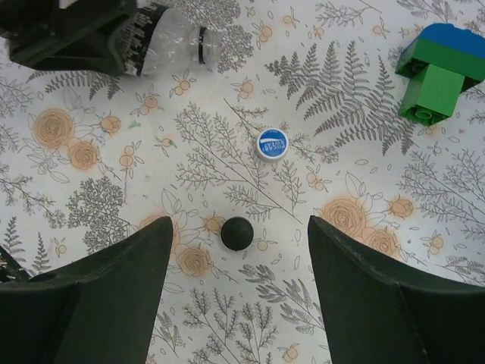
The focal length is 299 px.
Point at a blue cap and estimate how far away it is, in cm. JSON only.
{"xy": [271, 144], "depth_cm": 26.6}
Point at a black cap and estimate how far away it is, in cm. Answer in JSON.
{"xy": [237, 233], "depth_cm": 26.2}
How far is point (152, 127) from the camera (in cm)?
28.5
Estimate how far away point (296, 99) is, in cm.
28.4
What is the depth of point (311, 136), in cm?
28.1
